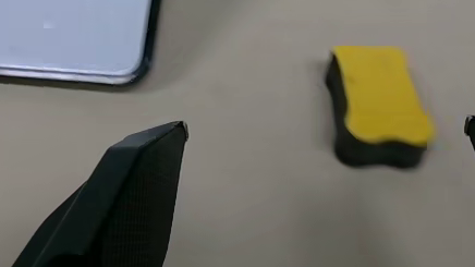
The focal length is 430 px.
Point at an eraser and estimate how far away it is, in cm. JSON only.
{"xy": [380, 97], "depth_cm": 18.8}
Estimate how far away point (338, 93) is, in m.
0.195
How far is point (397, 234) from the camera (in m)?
0.157
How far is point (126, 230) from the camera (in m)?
0.068
